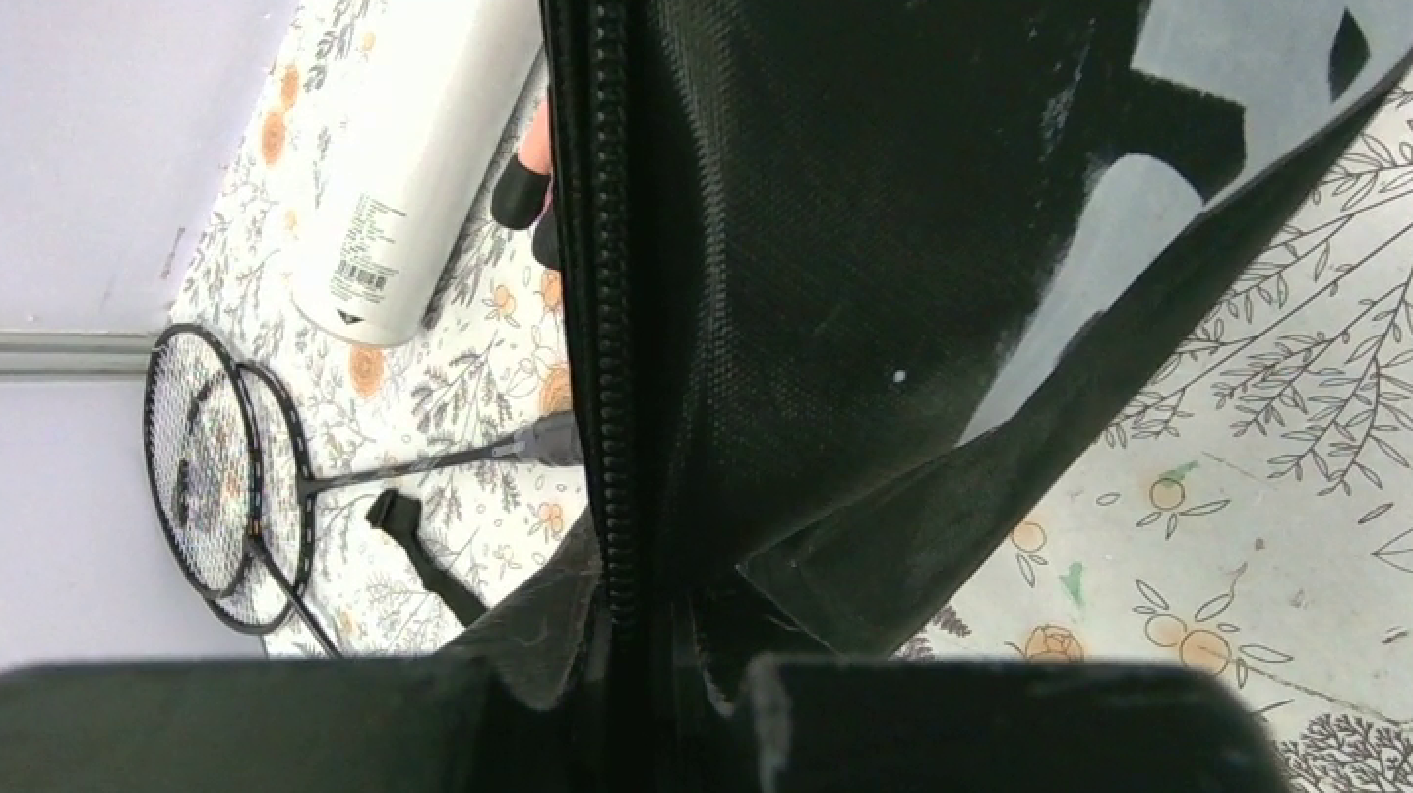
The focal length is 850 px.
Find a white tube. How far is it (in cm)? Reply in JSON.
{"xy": [459, 32], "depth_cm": 35.8}
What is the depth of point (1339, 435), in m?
0.199
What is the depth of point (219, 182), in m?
0.653
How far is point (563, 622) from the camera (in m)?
0.082
